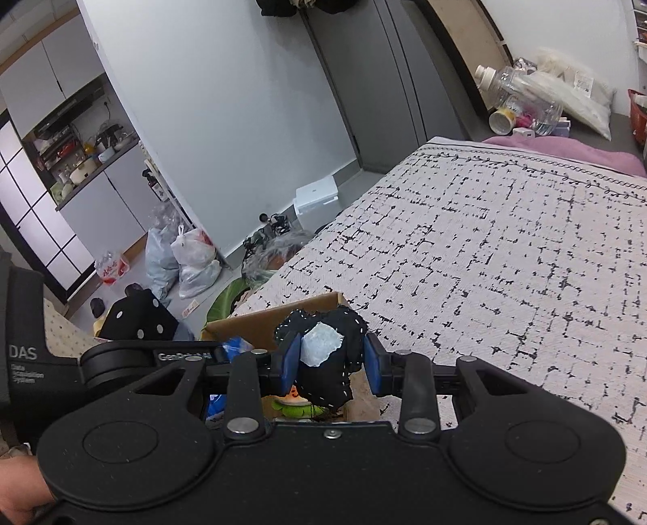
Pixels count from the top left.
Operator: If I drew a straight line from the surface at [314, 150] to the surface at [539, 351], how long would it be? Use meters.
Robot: 1.426 m
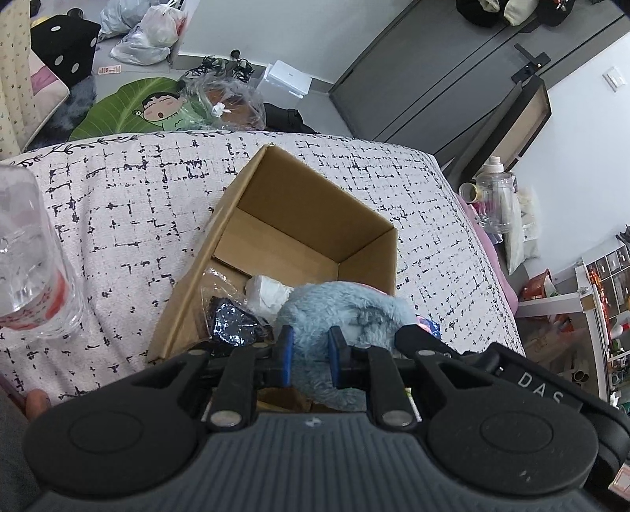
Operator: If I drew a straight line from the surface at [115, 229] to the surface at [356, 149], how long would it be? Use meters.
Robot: 0.393 m
